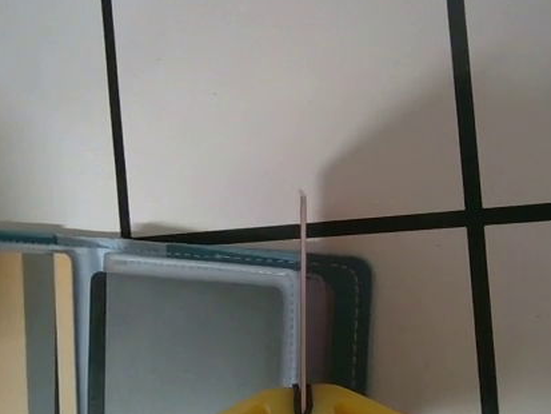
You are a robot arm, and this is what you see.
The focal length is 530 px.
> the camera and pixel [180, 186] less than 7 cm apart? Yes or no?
no
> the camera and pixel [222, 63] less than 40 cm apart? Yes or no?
yes
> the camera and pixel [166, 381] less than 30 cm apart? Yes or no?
yes
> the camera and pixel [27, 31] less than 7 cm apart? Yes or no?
no
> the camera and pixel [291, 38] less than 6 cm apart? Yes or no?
no
